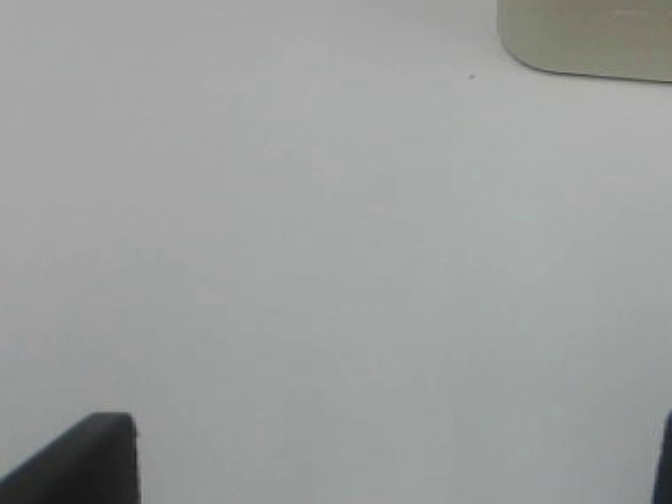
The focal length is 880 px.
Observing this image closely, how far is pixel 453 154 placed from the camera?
42.6 centimetres

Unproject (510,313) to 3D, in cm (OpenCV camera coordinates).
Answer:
(7.5, 2.7, 37.8)

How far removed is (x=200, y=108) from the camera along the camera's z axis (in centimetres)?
44.6

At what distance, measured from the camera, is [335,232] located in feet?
1.324

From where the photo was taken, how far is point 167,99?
17.67 inches

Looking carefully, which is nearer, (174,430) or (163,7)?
(174,430)

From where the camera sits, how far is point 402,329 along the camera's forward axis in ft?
1.232

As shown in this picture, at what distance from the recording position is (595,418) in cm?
35.1

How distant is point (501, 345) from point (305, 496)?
10.2 centimetres

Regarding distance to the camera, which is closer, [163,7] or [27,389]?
[27,389]

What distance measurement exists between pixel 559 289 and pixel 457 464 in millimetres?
93

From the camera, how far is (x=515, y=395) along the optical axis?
35.8cm

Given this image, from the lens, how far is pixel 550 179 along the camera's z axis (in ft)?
1.367

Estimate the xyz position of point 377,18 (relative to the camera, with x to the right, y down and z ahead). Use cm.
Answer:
(2.3, -12.6, 47.7)

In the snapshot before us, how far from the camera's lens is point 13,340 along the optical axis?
14.89 inches

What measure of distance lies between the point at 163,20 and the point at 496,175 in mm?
199

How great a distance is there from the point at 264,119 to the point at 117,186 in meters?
0.078

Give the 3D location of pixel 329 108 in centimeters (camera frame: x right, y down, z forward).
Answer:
(-0.3, -7.2, 44.4)

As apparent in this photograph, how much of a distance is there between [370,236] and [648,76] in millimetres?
169

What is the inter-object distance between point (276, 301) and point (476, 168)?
0.117 metres
